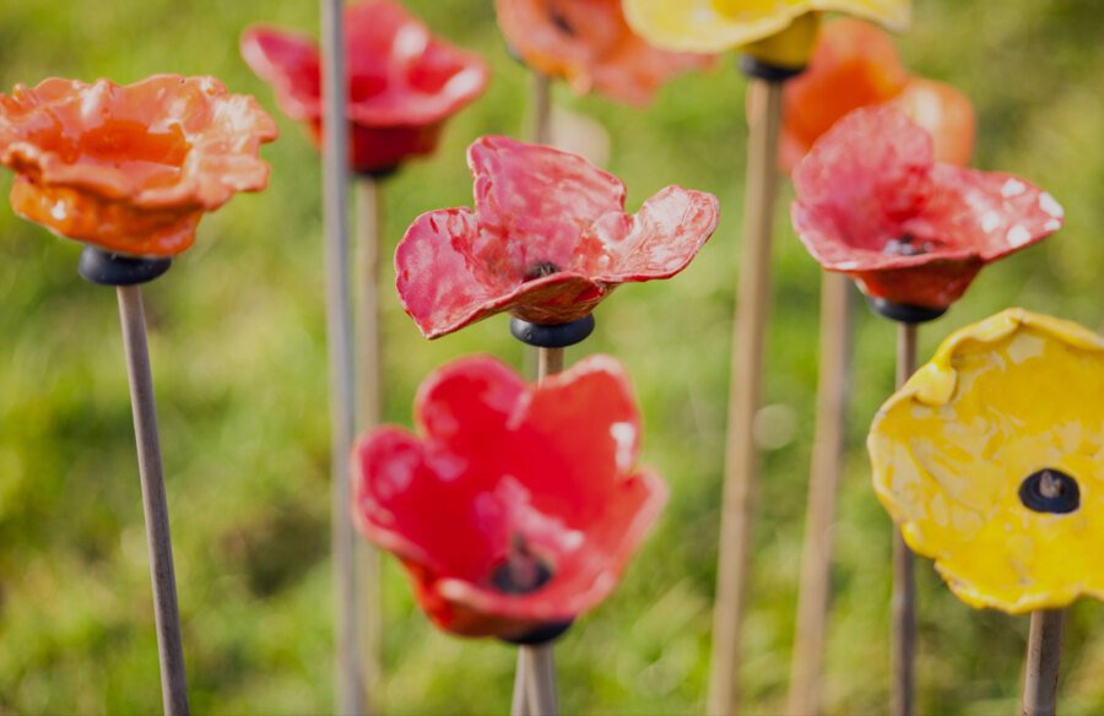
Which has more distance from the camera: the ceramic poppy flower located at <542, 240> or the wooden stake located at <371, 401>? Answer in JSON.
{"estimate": "wooden stake"}
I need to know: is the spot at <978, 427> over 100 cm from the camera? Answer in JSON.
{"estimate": false}
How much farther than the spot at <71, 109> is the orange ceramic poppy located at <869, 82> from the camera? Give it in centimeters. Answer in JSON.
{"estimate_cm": 23.1}
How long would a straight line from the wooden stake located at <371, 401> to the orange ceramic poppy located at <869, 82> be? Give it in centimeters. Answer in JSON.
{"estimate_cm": 24.2}
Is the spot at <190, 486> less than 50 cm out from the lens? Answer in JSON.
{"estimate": false}
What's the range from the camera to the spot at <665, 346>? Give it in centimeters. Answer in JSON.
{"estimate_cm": 110.4}
